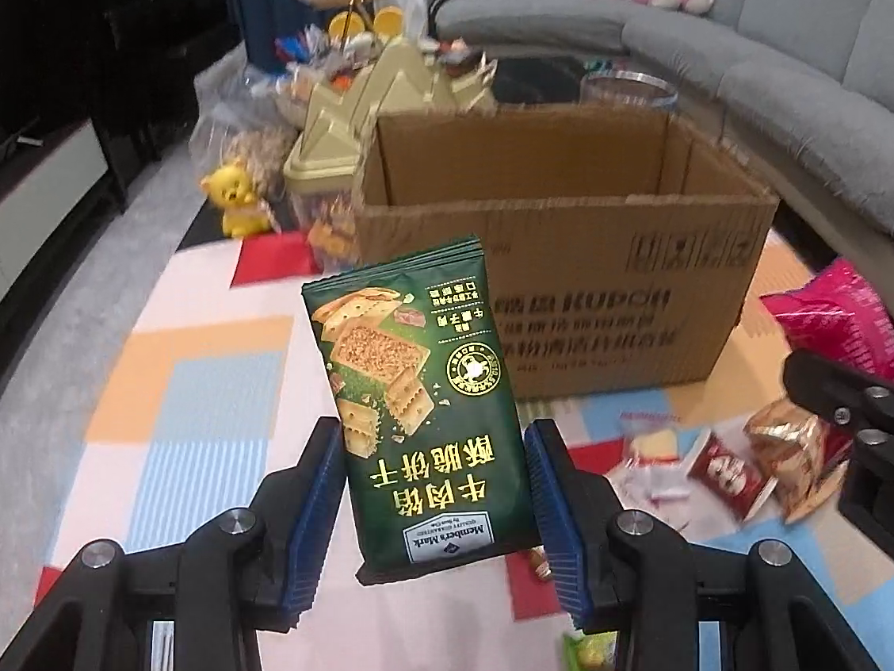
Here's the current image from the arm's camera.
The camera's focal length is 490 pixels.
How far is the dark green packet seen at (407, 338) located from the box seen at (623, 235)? about 14.8 cm
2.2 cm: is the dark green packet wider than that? yes
